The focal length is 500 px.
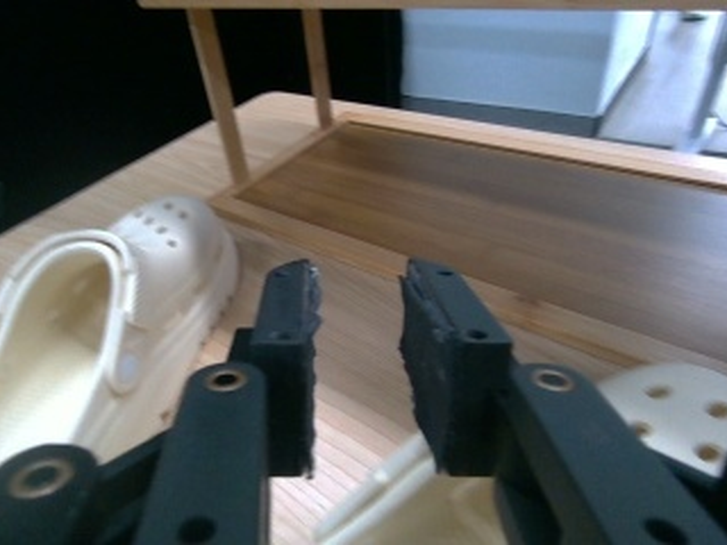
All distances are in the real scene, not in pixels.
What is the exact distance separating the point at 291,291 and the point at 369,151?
17.27 inches

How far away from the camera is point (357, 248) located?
0.382m

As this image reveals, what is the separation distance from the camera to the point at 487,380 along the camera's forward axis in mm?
77

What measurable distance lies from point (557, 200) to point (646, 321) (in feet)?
0.445

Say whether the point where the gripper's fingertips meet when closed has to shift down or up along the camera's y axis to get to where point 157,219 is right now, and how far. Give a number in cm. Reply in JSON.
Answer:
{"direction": "up", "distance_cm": 4.4}

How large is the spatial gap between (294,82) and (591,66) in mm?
970

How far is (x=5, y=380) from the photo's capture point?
256 millimetres

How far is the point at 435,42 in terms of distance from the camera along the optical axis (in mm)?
1869

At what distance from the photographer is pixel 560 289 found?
1.096ft

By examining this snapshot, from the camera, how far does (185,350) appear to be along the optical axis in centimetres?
30.9

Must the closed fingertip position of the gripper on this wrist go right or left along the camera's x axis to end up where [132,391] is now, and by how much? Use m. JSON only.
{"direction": "left", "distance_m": 0.123}

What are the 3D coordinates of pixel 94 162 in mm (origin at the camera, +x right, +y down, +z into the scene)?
(-577, -237, 1005)

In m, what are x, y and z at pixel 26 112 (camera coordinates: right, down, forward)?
(-0.642, -0.306, 0.877)

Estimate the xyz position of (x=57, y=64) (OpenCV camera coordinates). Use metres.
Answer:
(-0.591, -0.403, 0.898)

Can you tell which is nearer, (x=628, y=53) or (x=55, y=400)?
(x=55, y=400)

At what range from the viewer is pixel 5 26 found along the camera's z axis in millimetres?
816

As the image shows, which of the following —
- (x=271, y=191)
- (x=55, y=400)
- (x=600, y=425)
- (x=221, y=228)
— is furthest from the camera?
(x=271, y=191)

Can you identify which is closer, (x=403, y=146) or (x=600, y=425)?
(x=600, y=425)

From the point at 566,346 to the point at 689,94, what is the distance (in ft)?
6.566

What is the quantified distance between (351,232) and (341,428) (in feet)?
0.583

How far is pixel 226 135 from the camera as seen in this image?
17.55 inches

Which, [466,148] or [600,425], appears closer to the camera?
[600,425]

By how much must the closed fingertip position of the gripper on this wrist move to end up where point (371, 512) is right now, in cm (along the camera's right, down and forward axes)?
(0.4, 7.4, 5.3)

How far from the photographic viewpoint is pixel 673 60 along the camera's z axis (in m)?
2.127

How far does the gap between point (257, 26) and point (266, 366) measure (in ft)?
4.541

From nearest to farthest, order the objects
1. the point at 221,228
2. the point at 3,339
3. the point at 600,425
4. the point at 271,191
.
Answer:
the point at 600,425
the point at 3,339
the point at 221,228
the point at 271,191

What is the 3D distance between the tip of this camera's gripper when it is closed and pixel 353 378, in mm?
194
